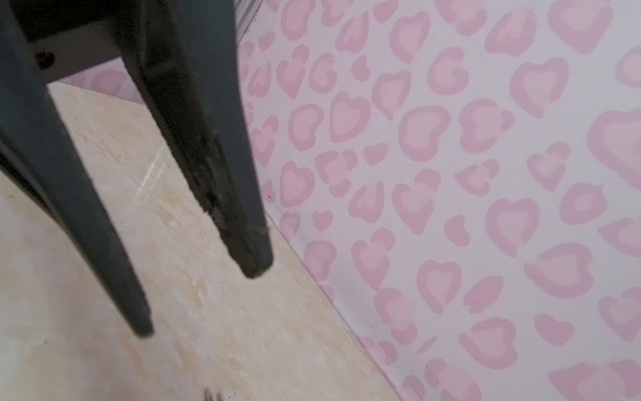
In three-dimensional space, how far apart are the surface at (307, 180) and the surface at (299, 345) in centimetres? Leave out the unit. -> 28.8
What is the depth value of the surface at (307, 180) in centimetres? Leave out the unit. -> 80.0
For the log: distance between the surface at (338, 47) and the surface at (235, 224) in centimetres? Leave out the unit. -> 73.0
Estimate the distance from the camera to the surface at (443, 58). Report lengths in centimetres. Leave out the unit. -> 70.3
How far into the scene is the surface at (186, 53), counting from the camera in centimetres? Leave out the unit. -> 8.9
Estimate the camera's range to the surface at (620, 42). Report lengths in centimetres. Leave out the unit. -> 60.1
